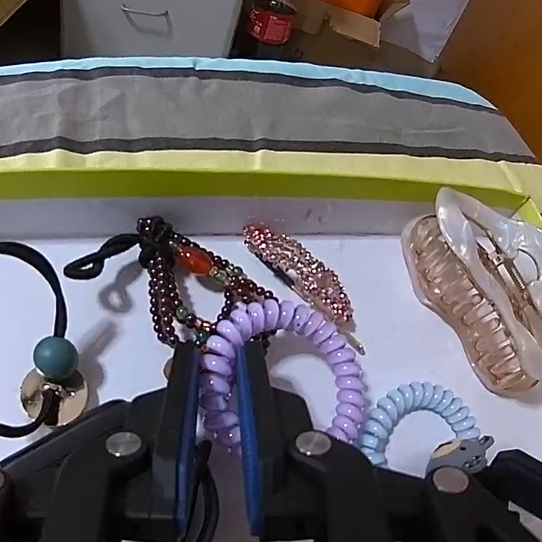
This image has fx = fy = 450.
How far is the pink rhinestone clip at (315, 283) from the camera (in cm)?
16.8
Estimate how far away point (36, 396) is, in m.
0.120
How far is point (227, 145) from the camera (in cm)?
20.4
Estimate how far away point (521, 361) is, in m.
0.132
